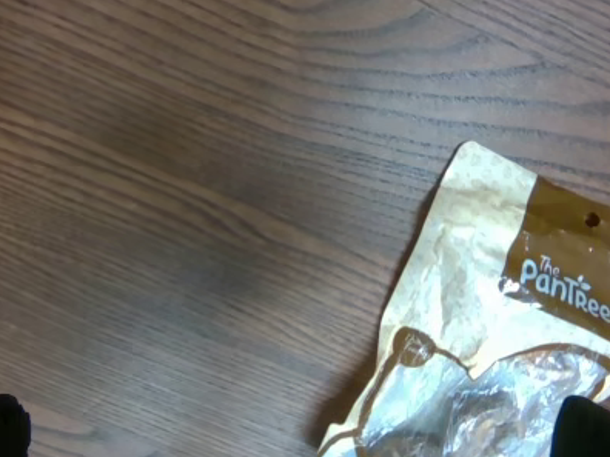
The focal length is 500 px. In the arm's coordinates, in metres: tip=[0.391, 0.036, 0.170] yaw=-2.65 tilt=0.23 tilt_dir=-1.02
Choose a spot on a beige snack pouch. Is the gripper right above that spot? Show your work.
Beige snack pouch: pixel (549, 291)
Spot straight below the gripper: (287, 238)
Offset right in the image ≈ 0.128 m
Offset up in the image ≈ -0.019 m
Image right, in the arm's axes = (cos(yaw), sin(yaw)) = (cos(-2.65), sin(-2.65)) = (-0.882, -0.472)
Image up, in the arm's axes = (-sin(yaw), cos(yaw)) = (0.472, -0.882)
Move = offset right × image right + offset up × image up = 0.128 × (-0.882, -0.472) + (-0.019) × (0.472, -0.882) = (-0.122, -0.044) m
New position = tip + move = (0.391, 0.036) + (-0.122, -0.044) = (0.269, -0.008) m
Distance to move = √((-0.122)² + (-0.044)²) = 0.130 m
Lined up (within 0.02 m)? 0.130 ≥ 0.02, so no
